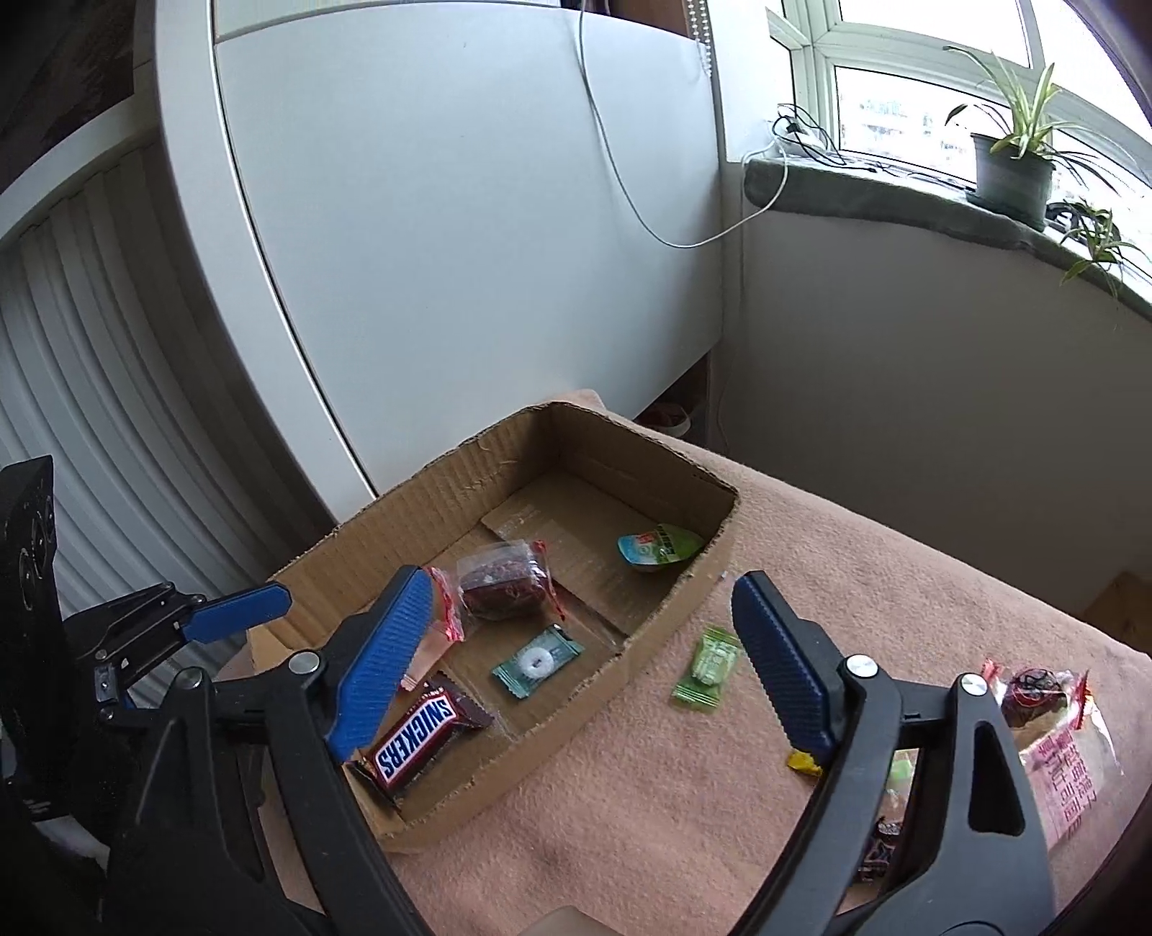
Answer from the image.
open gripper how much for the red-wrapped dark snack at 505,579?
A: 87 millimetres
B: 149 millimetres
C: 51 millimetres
C
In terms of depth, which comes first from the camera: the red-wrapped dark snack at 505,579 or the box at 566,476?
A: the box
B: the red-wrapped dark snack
B
